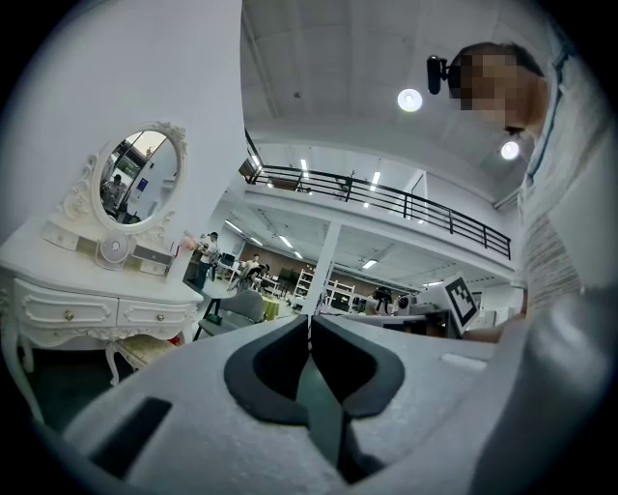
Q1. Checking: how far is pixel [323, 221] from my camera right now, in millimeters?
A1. Roughly 3282 millimeters.

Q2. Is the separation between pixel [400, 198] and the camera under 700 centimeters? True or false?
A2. True.

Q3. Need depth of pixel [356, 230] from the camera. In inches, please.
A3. Roughly 119.1 inches.

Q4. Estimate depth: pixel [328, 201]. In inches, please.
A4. Roughly 120.3 inches.

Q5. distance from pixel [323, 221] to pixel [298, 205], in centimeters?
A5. Roughly 66.0 centimeters.

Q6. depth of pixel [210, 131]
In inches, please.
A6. Roughly 31.6 inches.

